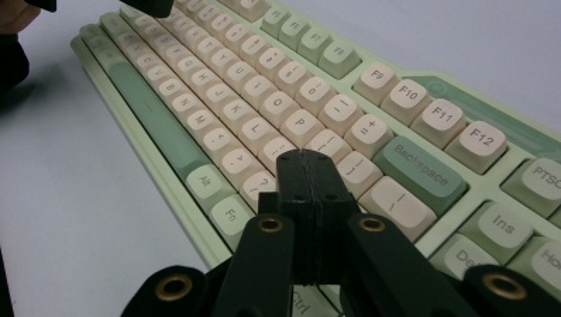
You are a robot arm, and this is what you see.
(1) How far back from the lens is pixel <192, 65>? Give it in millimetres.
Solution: The depth is 197 mm.
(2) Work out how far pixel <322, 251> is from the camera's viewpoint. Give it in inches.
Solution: It's roughly 3.0 in from the lens.
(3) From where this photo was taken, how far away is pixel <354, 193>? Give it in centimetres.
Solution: I'd say 13.5 cm.
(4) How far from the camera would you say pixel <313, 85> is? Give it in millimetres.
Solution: The depth is 166 mm.
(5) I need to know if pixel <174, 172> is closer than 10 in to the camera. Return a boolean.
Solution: true
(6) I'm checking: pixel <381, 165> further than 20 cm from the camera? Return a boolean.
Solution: false
